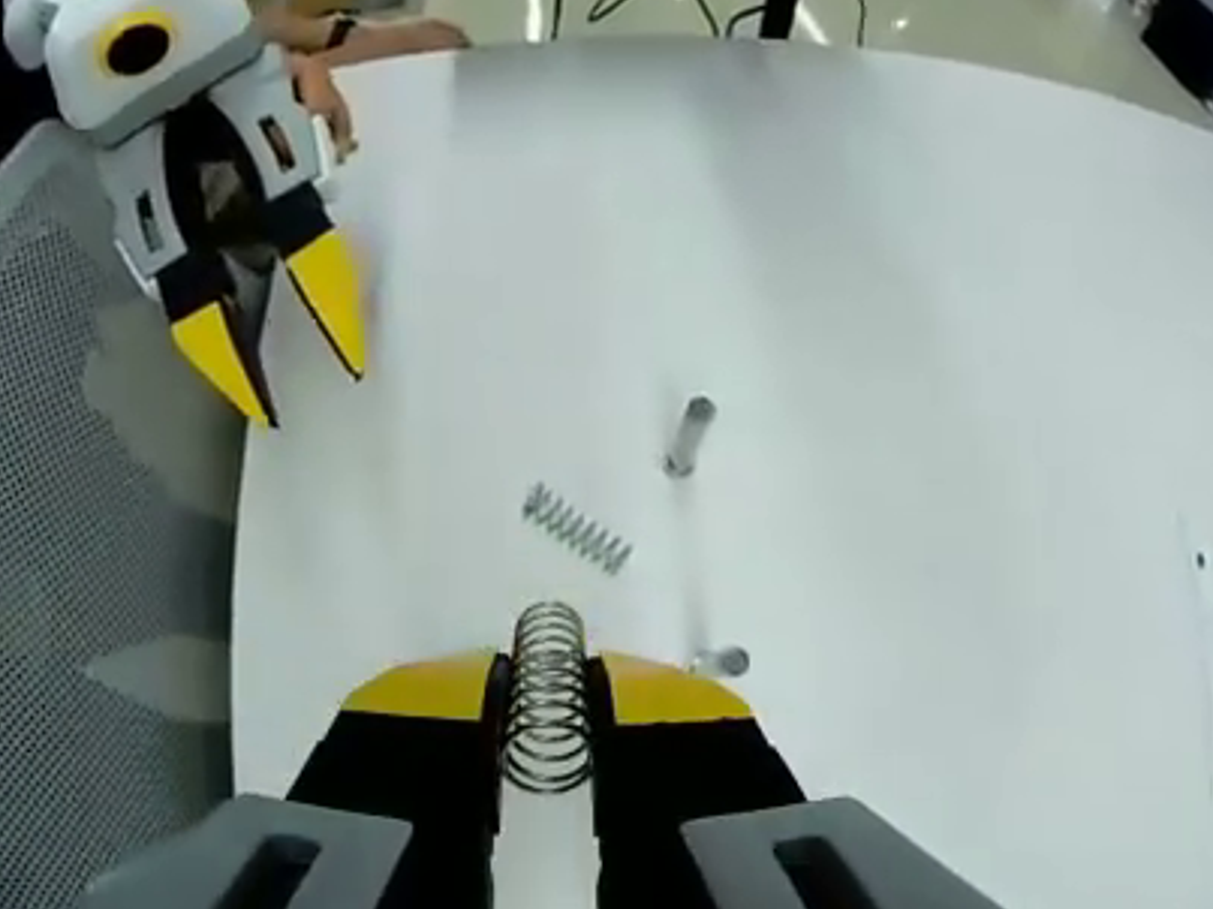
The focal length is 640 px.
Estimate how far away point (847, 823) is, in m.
0.051
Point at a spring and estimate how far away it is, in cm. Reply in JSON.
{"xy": [546, 510], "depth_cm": 28.7}
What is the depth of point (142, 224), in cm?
20.0
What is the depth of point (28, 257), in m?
0.222
